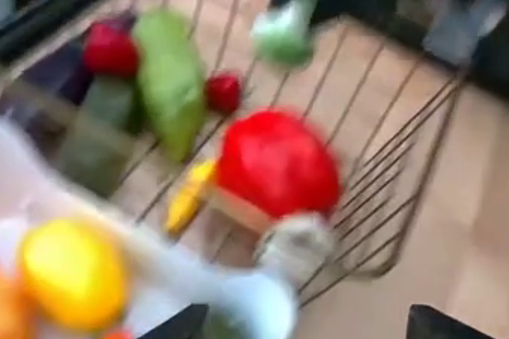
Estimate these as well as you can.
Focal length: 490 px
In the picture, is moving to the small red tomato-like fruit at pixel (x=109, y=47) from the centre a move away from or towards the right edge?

away from

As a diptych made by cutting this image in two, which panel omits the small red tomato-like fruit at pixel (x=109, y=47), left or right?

right

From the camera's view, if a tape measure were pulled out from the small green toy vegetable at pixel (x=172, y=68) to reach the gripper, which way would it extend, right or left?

right

